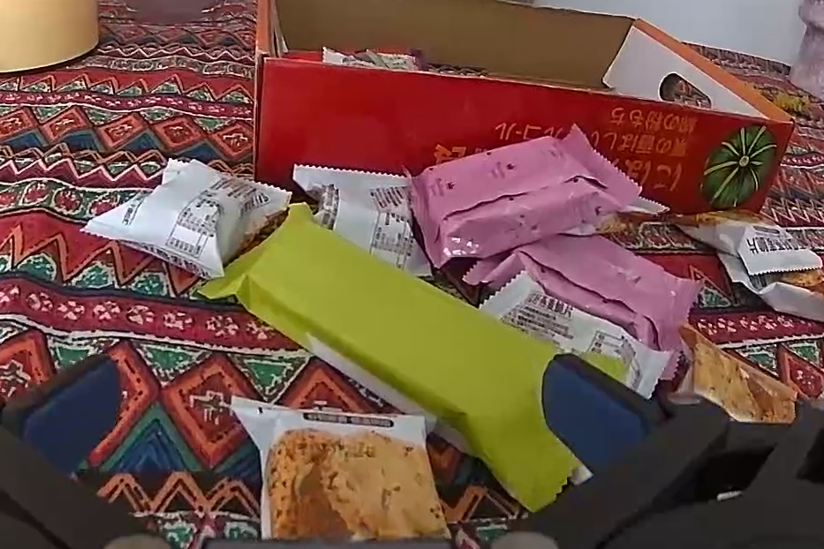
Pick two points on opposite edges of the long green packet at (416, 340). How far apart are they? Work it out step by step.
True size: about 4.1 cm
Edges: (380, 395), (447, 293)
Apparent size = sqrt((447 - 380)^2 + (395 - 293)^2) = 122 px
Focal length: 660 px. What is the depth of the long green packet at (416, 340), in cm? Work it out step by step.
Distance from the camera = focal length * true size / apparent size = 660 * 4.1 / 122 = 22.2 cm
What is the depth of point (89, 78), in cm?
44.0
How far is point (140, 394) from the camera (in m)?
0.200
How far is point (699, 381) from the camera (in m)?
0.195
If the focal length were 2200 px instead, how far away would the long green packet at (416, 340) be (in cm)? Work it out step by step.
Distance from the camera = focal length * true size / apparent size = 2200 * 4.1 / 122 = 73.9 cm
